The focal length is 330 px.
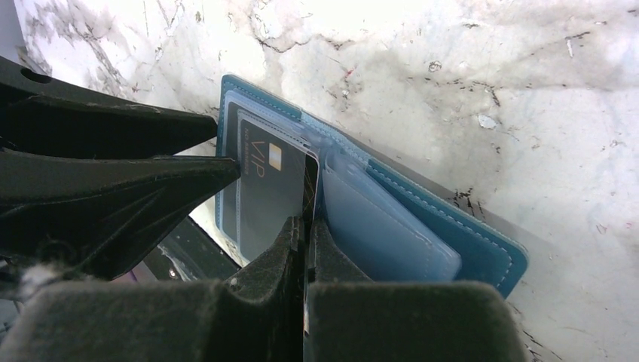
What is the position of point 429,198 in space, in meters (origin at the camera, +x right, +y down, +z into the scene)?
(0.035, 0.005, 0.106)

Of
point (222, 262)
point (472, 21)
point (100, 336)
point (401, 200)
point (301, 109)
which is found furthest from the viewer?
point (222, 262)

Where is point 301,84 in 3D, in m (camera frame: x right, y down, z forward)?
(-0.008, -0.042, 0.140)

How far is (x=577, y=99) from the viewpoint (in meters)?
0.08

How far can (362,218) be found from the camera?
0.12 m

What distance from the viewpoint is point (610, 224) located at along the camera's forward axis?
8.4 cm

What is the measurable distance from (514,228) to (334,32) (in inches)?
3.61

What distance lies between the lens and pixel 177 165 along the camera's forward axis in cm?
14.3

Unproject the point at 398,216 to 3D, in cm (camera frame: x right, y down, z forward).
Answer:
(2.6, 1.1, 10.8)

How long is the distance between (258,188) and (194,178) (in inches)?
1.22

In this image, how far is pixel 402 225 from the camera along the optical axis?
107 mm

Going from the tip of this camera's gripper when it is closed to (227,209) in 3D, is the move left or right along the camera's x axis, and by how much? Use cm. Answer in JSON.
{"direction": "left", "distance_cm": 5.1}

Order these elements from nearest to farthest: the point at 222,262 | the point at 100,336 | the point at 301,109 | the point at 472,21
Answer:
the point at 100,336 → the point at 472,21 → the point at 301,109 → the point at 222,262

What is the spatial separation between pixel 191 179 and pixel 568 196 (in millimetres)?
141

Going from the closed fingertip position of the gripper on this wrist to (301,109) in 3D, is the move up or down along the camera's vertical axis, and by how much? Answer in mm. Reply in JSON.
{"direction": "up", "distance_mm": 51}

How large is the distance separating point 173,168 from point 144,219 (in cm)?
2.9

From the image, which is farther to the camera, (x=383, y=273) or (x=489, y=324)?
(x=383, y=273)

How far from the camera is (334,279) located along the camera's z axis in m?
0.08

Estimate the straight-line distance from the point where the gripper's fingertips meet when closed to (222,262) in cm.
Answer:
12.3

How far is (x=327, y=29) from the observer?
0.12 metres

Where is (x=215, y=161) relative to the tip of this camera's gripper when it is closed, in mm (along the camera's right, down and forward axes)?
(-46, -30, 10)

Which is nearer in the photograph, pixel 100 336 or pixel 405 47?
pixel 100 336

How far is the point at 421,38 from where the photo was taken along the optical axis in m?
0.10

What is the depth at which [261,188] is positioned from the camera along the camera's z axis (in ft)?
0.54

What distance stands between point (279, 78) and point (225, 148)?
0.05m

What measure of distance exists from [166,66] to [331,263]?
0.19m

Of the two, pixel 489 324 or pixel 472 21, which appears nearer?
pixel 489 324
